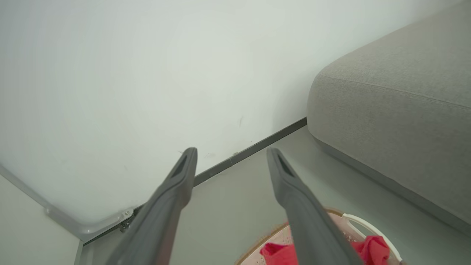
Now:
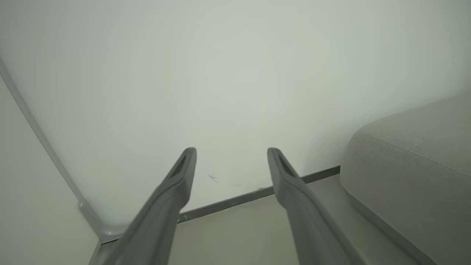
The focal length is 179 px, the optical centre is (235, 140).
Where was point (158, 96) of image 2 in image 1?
[97, 74]
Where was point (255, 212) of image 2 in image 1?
[234, 177]
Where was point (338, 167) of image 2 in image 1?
[305, 118]
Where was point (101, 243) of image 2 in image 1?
[83, 243]
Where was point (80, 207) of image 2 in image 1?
[47, 213]
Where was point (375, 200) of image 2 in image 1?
[341, 139]
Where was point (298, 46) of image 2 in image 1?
out of view
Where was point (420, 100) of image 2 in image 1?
[375, 38]
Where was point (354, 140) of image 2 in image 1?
[314, 85]
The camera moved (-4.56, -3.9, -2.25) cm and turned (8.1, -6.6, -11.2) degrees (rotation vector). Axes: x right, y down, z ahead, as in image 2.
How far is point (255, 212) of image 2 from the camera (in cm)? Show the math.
Same point in image 1: (234, 177)
Lens distortion: small
With the camera's turn undone = (234, 177) rotated by (-8.1, 6.6, 11.2) degrees = (245, 206)
Parallax in x = 245 − 255 = -10 px
Pixels from centre = 245 − 235 = 10 px
Depth = (focal length × move right − pixels from centre × move ahead) ÷ parallax = (179 × (-4.56) − 10 × (-2.25)) ÷ (-10) = (-816.24 − (-22.5)) ÷ (-10) = -793.74 ÷ (-10) = 79.4 cm
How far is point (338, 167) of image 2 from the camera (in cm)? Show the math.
Same point in image 1: (305, 118)
Lens distortion: small
With the camera's turn undone = (305, 118) rotated by (-8.1, 6.6, 11.2) degrees = (330, 160)
Parallax in x = 330 − 338 = -8 px, too small to triangulate
Depth ≈ 91.1 cm
